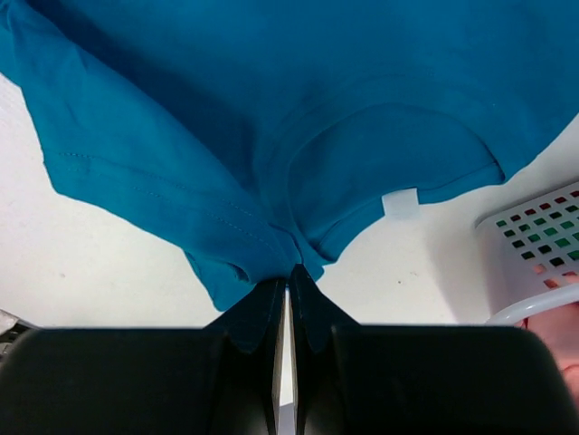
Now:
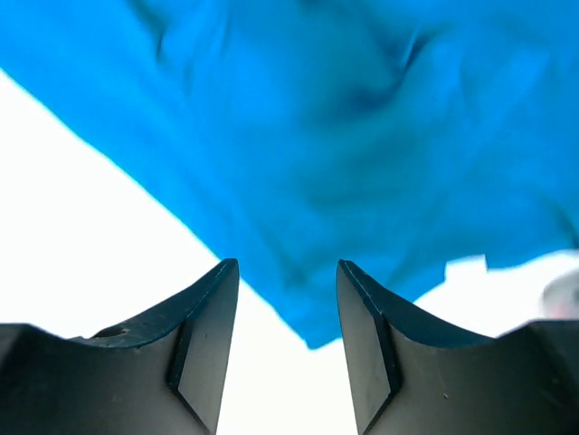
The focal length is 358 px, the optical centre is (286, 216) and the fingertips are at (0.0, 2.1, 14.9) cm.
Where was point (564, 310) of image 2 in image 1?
[489, 237]
